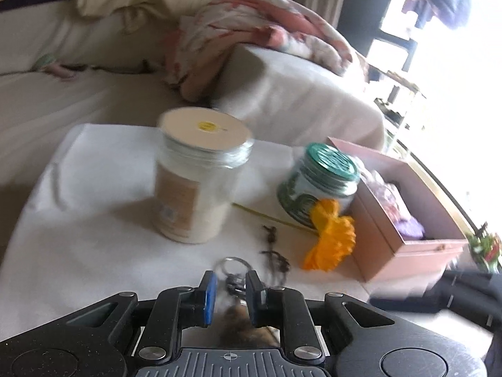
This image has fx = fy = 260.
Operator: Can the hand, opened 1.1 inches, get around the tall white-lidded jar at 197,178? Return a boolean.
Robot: False
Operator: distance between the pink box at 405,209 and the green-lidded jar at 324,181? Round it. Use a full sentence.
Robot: A string stretched from the pink box at 405,209 to the green-lidded jar at 324,181 would measure 7 inches.
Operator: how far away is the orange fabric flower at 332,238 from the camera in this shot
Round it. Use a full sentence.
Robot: The distance between the lens and the orange fabric flower at 332,238 is 9 inches.
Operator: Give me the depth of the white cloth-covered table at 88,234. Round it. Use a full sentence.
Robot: From the look of it, the white cloth-covered table at 88,234 is 9 inches from the camera.
